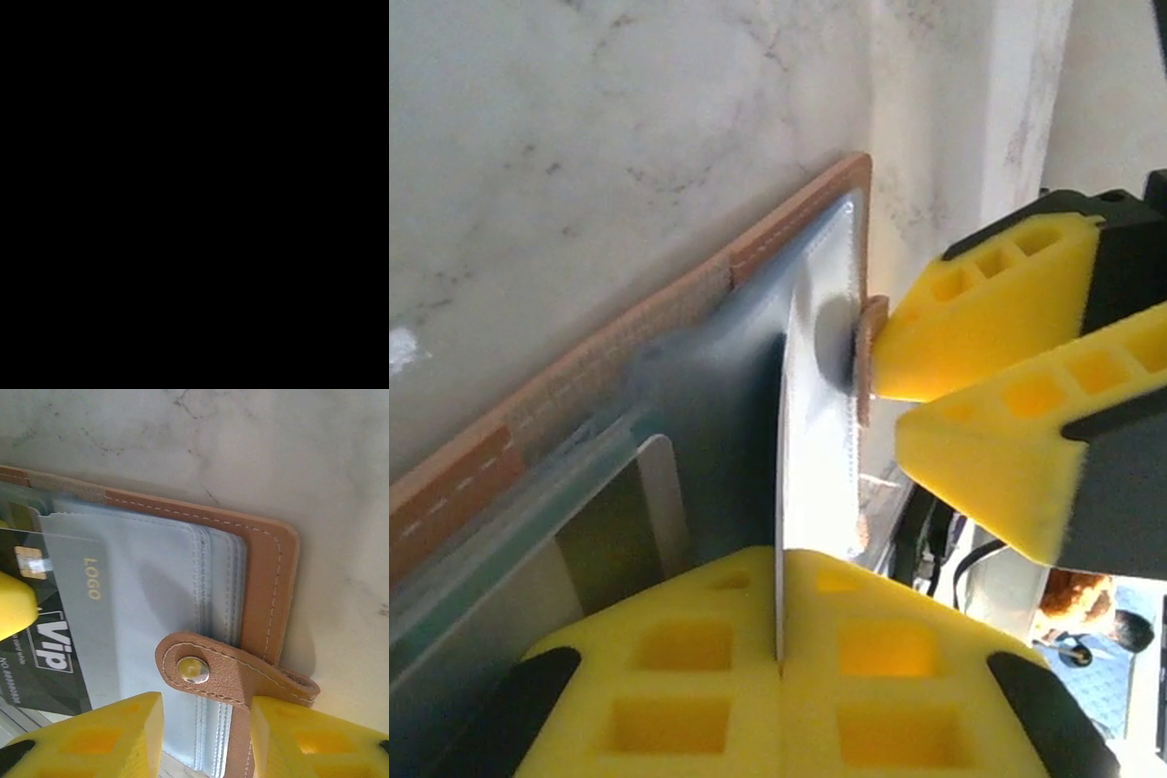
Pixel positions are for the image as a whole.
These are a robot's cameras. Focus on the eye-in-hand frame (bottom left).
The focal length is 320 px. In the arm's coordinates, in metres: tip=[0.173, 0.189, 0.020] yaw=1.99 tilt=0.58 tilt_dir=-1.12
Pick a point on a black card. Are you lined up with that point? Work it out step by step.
Black card: at (45, 640)
Spot straight below the gripper: (212, 705)
Offset right in the image ≈ -0.067 m
Offset up in the image ≈ 0.004 m
Image right, in the arm's axes = (cos(yaw), sin(yaw)) = (cos(1.99), sin(1.99)) = (-0.407, 0.913)
Image up, in the arm's axes = (-sin(yaw), cos(yaw)) = (-0.913, -0.407)
Move = offset right · image right + offset up · image up = -0.067 · (-0.407, 0.913) + 0.004 · (-0.913, -0.407) = (0.024, -0.063) m
Goal = tip + move = (0.173, 0.189) + (0.024, -0.063) = (0.197, 0.126) m
Length of the move = √(0.024² + (-0.063)²) = 0.067 m
Lined up (within 0.02 m)? 0.067 ≥ 0.02, so no
